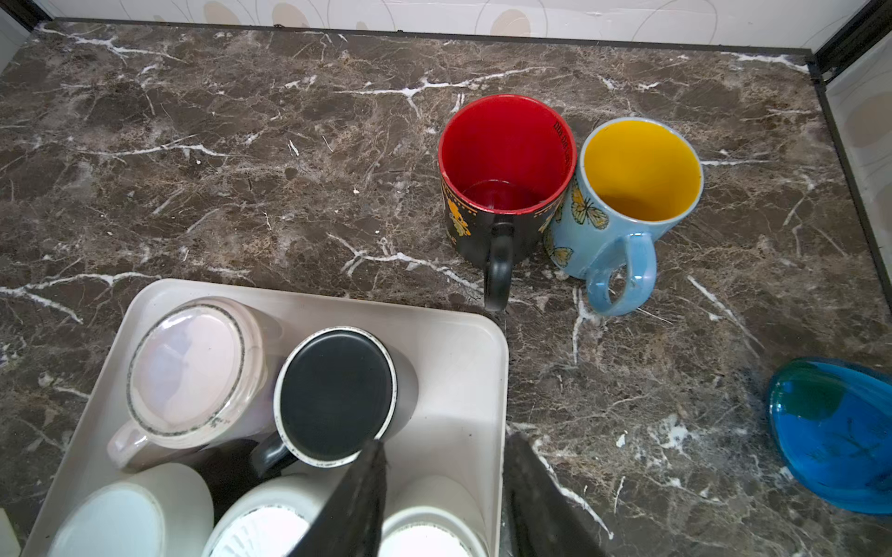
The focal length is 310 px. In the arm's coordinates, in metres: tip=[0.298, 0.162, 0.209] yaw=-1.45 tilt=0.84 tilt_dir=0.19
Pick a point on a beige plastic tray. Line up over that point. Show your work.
Beige plastic tray: at (450, 442)
Where the gripper would land: (457, 420)
Gap right in the image: about -0.006 m
Gap up in the image: about -0.015 m
Image right, in the arm's axes = (cos(yaw), sin(yaw)) = (cos(-1.45), sin(-1.45)) = (0.121, -0.993)
Image up, in the arm's axes = (-sin(yaw), cos(yaw)) = (0.993, 0.121)
Move = gap right * image right + gap up * image up = -0.006 * (0.121, -0.993) + (-0.015) * (0.993, 0.121) = (-0.016, 0.004) m
New position = tip + move = (0.298, 0.162) + (-0.016, 0.004) = (0.282, 0.166) m
Distance to move = sqrt((-0.016)^2 + 0.004^2) = 0.016 m
Lined up before moving (within 0.02 m)? 0.016 < 0.02, so yes
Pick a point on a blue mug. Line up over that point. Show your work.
Blue mug: at (636, 184)
Where the gripper would land: (457, 420)
Gap right in the image: about 0.161 m
Gap up in the image: about 0.181 m
Image right, in the arm's axes = (cos(yaw), sin(yaw)) = (cos(-1.45), sin(-1.45)) = (0.121, -0.993)
Image up, in the arm's axes = (-sin(yaw), cos(yaw)) = (0.993, 0.121)
Move = gap right * image right + gap up * image up = 0.161 * (0.121, -0.993) + 0.181 * (0.993, 0.121) = (0.199, -0.138) m
New position = tip + move = (0.298, 0.162) + (0.199, -0.138) = (0.497, 0.024) m
Distance to move = sqrt(0.199^2 + (-0.138)^2) = 0.242 m
Lined up before moving (within 0.02 m)? 0.242 >= 0.02, so no
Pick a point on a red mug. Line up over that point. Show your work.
Red mug: at (506, 155)
Where the gripper would land: (457, 420)
Gap right in the image: about 0.053 m
Gap up in the image: about 0.226 m
Image right, in the arm's axes = (cos(yaw), sin(yaw)) = (cos(-1.45), sin(-1.45)) = (0.121, -0.993)
Image up, in the arm's axes = (-sin(yaw), cos(yaw)) = (0.993, 0.121)
Move = gap right * image right + gap up * image up = 0.053 * (0.121, -0.993) + 0.226 * (0.993, 0.121) = (0.231, -0.025) m
New position = tip + move = (0.298, 0.162) + (0.231, -0.025) = (0.529, 0.137) m
Distance to move = sqrt(0.231^2 + (-0.025)^2) = 0.232 m
Lined up before moving (within 0.02 m)? 0.232 >= 0.02, so no
